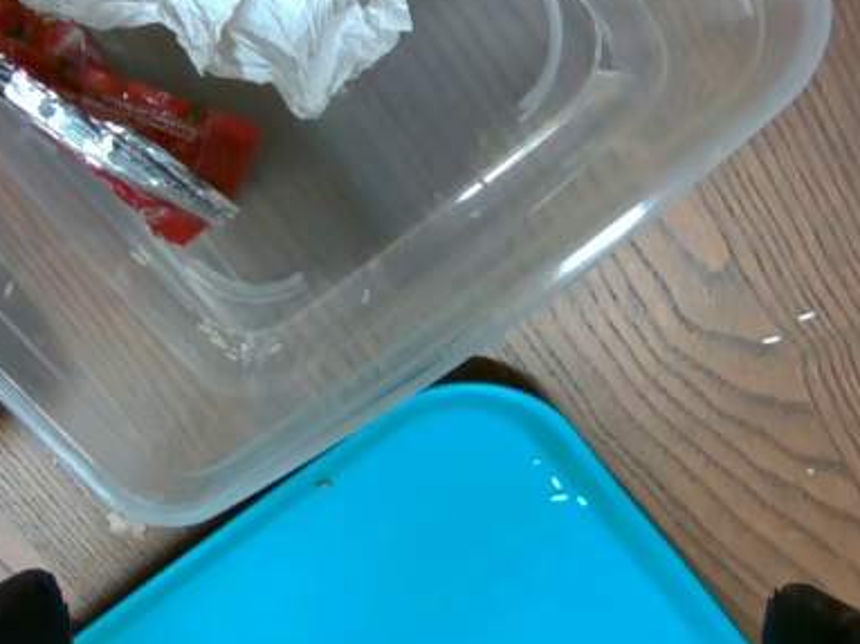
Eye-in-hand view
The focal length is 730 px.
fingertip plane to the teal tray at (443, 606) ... 151 millimeters.
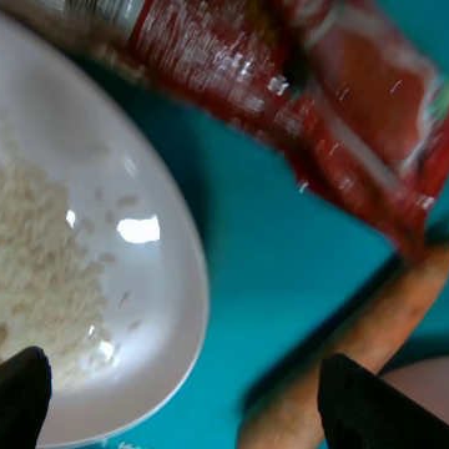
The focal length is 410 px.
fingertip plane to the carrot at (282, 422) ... 36 millimeters.
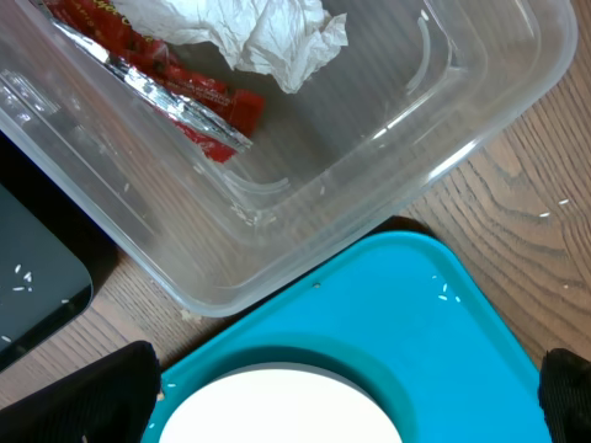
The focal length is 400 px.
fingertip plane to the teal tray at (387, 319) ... 157 millimeters.
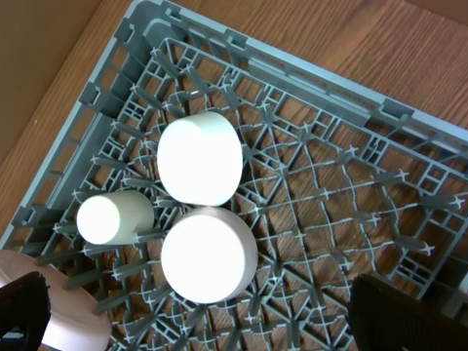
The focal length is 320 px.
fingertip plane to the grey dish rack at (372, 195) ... 275 millimeters.
